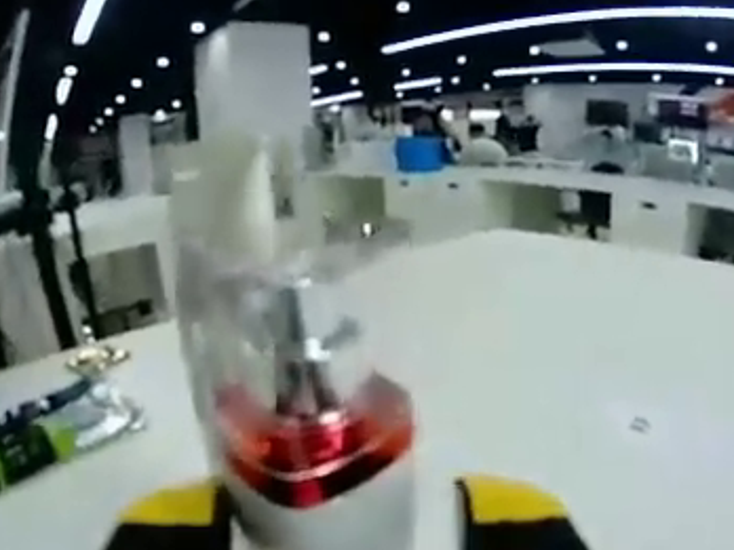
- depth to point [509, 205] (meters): 2.58
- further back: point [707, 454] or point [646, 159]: point [646, 159]
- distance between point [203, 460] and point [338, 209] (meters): 3.42
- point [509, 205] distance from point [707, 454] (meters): 2.52
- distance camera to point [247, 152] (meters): 0.09
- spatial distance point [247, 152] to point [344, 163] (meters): 3.41
